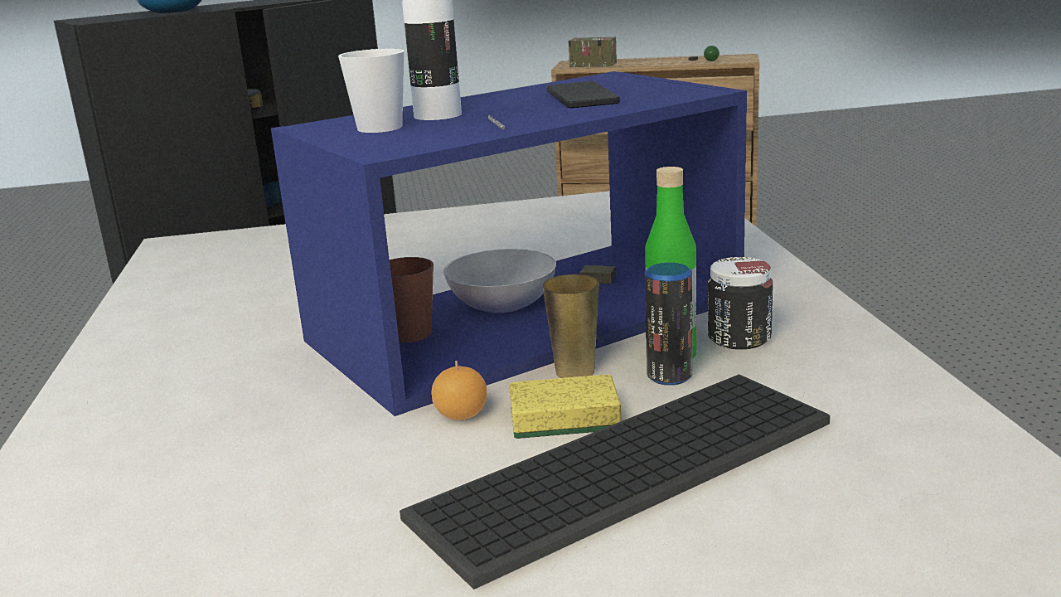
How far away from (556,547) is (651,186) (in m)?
0.732

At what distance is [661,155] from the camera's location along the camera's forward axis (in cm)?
142.9

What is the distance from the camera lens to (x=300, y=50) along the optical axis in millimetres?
1965

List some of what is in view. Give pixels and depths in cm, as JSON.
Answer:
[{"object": "cup", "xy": [413, 297], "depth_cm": 124.6}, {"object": "bowl", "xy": [500, 274], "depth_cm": 142.8}]

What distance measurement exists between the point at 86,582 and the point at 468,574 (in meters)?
0.336

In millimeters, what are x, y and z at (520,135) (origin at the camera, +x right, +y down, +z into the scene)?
(-12, -181, 1111)

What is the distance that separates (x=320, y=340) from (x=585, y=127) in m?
0.435

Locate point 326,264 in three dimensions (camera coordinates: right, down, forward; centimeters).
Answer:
(-24.3, -4.0, 118.8)

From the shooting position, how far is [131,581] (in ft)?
2.826

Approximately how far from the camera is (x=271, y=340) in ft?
4.428

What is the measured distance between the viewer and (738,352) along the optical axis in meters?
1.221

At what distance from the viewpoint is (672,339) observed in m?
1.125

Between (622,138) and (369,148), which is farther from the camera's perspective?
(622,138)

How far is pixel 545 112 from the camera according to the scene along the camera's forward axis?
1.227 m

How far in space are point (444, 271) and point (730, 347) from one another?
15.59 inches

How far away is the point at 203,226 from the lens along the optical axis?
79.89 inches

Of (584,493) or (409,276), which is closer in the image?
(584,493)

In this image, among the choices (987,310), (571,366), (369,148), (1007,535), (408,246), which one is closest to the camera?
(1007,535)
